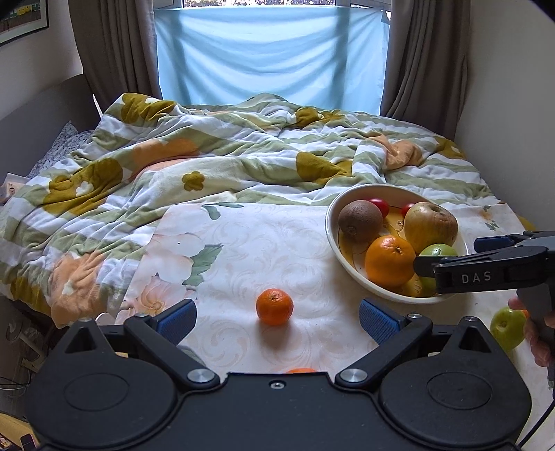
distant one of the rumpled floral quilt at [215, 149], the mandarin at [274, 307]: the rumpled floral quilt
greater camera distance (the pale flowered tablecloth at [250, 250], the spot at [467, 130]): the spot at [467, 130]
the spot at [174, 46] depth estimate: 107.4 cm
the spot at [213, 145] observed depth: 82.6 cm
closer: the spot at [279, 115] or the spot at [85, 152]: the spot at [85, 152]
closer: the spot at [105, 207] or the spot at [169, 32]: the spot at [105, 207]
